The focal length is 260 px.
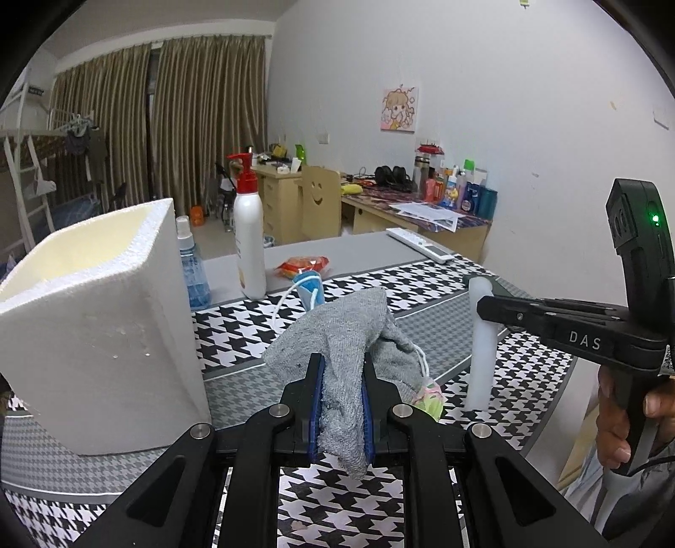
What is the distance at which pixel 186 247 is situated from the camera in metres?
0.270

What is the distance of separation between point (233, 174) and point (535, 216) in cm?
309.1

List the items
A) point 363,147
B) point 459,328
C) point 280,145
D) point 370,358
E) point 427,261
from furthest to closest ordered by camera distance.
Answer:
point 280,145, point 363,147, point 427,261, point 459,328, point 370,358

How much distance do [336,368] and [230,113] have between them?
371.2 centimetres

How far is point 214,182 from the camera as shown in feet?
8.805

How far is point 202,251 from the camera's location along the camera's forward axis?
210.8 centimetres

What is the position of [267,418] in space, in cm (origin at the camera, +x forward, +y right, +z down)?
(7.2, -2.3, 3.9)

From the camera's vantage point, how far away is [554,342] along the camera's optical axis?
96 mm

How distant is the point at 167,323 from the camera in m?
0.118

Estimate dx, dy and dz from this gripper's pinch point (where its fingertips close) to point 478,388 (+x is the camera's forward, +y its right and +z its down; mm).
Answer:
(25, 98, 32)

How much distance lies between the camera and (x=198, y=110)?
2.306 metres

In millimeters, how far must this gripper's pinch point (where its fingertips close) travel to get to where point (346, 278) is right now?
285

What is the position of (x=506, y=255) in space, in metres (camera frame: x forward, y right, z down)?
(0.991, 0.748, -0.170)

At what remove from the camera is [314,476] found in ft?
0.508

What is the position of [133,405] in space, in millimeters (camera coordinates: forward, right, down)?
(116, -133, 72)

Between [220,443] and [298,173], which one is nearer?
[220,443]

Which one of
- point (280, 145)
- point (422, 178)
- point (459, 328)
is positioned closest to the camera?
point (459, 328)

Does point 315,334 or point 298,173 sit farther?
point 298,173

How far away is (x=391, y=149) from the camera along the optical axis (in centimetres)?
138.4

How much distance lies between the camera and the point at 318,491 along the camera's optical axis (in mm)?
145

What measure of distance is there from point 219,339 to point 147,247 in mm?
183

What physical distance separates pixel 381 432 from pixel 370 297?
0.274ft

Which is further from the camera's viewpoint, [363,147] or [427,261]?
[363,147]

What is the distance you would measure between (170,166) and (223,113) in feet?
3.175

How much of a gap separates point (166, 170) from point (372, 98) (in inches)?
105.43

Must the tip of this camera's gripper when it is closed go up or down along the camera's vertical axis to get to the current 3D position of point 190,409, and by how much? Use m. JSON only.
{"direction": "down", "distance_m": 0.046}

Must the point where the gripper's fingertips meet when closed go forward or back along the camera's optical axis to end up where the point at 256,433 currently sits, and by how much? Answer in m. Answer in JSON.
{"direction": "back", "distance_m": 0.066}
